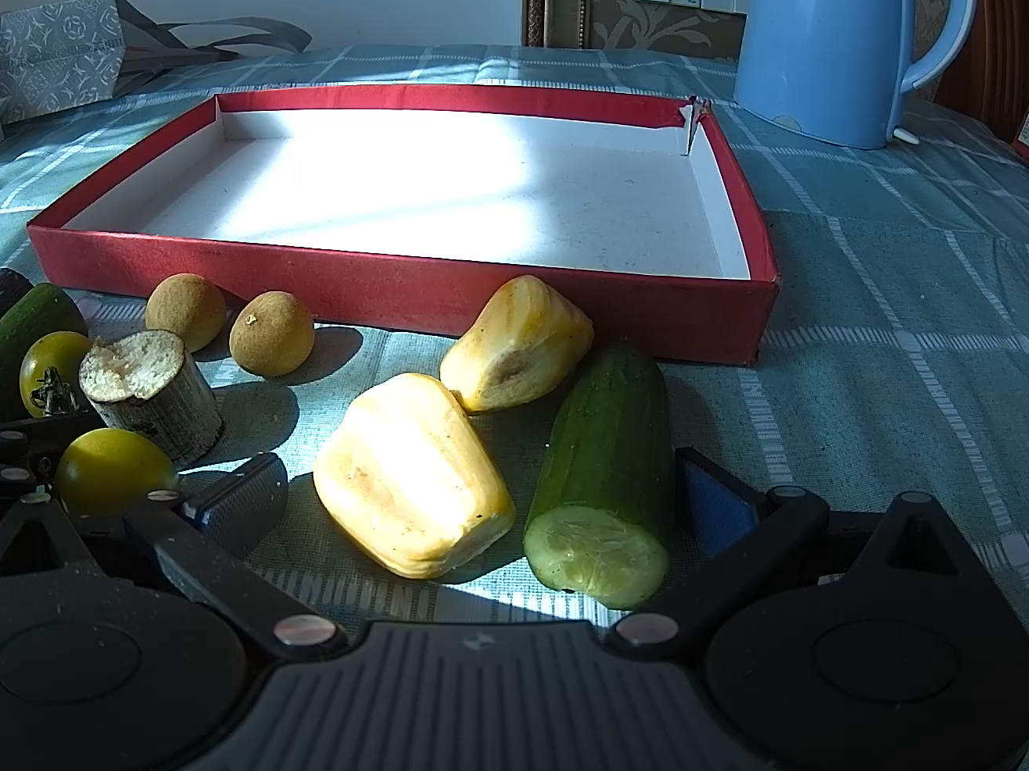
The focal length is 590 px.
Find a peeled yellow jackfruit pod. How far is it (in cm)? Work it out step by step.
Pixel: (406, 476)
Endpoints: (336, 522), (479, 440)
Size in pixels = √((479 - 336)² + (522 - 440)²) = 165 px
Real size ≈ 4.0 cm
Distance from the camera = focal length × real size / size in pixels = 590 × 4.0 / 165 = 14.3 cm
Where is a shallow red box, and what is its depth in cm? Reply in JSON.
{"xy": [389, 205], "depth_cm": 27.7}
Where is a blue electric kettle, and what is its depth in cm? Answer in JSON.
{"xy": [827, 68], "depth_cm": 36.7}
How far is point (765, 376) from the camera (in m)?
0.187
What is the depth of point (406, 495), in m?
0.130
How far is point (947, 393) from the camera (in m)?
0.176
